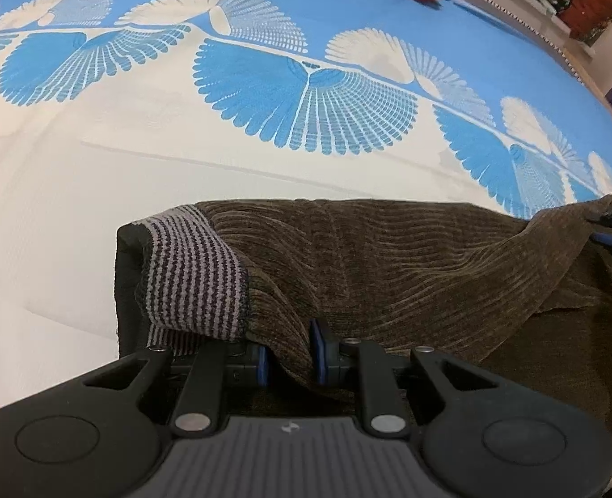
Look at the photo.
Could you estimate how far the spot at pixel column 448, row 34 is from the camera? [centimetres] Return JSON.

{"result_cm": 55}

The spot at pixel column 350, row 461 is how far from the camera? [centimetres] Return JSON.

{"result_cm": 5}

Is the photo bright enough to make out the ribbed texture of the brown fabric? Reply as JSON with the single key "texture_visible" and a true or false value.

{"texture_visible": true}

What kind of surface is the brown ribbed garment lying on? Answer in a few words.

A blue and white patterned cloth

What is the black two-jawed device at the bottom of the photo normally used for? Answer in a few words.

Gripping and picking up objects

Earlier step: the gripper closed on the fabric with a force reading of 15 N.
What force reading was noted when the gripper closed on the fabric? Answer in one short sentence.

The force reading was 15 N.

Which is farther from the spot the photo was taken from, the spot at pixel column 311, row 164 or the spot at pixel column 200, row 459? Return JSON.

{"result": "spot at pixel column 311, row 164"}

i need the depth for the bedsheet @ column 257, row 13
[centimetres] Return JSON.

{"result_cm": 39}

